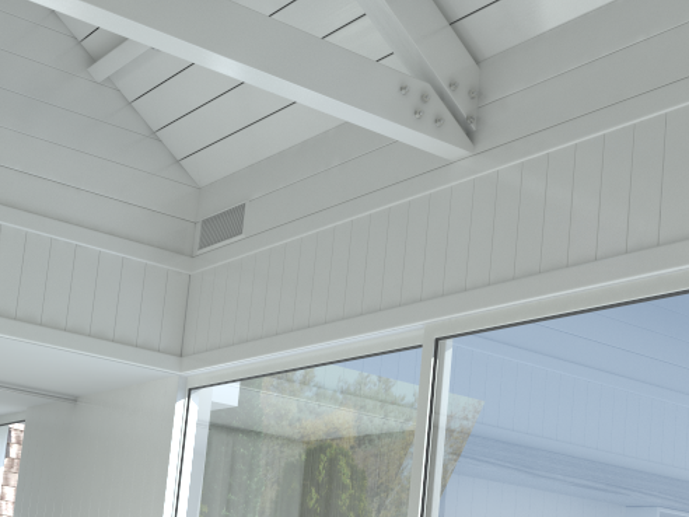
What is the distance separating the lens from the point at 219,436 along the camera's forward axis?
250 inches

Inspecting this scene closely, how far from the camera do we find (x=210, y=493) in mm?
6285

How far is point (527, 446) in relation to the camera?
4455mm

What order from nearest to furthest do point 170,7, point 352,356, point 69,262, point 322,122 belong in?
point 170,7 → point 352,356 → point 322,122 → point 69,262

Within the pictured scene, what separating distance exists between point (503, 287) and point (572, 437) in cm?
70

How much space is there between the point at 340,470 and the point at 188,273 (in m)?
1.87

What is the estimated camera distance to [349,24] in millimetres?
5491

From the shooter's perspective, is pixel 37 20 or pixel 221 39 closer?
pixel 221 39

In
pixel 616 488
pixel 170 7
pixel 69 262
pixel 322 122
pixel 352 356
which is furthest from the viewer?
pixel 69 262

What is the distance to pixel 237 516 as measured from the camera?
6.02 metres

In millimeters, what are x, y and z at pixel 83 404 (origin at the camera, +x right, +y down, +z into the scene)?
(-1638, 907, 7670)

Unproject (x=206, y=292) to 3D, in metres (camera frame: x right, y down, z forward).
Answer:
(-0.74, 0.18, 6.67)

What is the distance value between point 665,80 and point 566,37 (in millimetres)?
582

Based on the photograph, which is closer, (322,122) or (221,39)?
(221,39)

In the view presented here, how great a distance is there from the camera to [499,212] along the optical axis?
4870 millimetres

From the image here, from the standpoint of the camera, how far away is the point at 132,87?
22.1ft

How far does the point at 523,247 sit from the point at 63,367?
3138mm

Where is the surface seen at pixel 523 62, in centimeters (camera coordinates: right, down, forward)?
(69, -75, 497)

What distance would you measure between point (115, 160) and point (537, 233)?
2855mm

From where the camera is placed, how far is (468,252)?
16.3 ft

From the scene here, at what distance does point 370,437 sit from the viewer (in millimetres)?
5298

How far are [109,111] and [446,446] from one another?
296cm

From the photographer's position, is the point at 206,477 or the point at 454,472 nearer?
the point at 454,472
